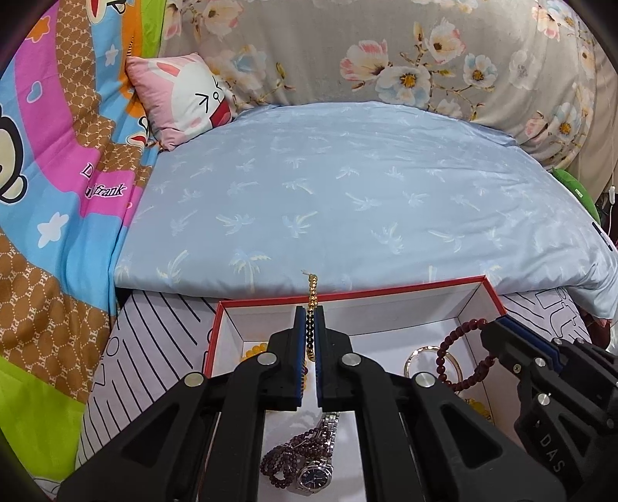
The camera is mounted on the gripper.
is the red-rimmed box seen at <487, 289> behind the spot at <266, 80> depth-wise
no

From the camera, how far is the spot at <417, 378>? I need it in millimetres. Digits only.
64

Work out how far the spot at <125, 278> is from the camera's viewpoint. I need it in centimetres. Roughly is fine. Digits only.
22

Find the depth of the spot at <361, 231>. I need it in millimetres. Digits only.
267

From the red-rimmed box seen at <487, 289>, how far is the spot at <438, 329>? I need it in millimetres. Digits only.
66

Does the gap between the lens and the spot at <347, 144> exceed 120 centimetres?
no

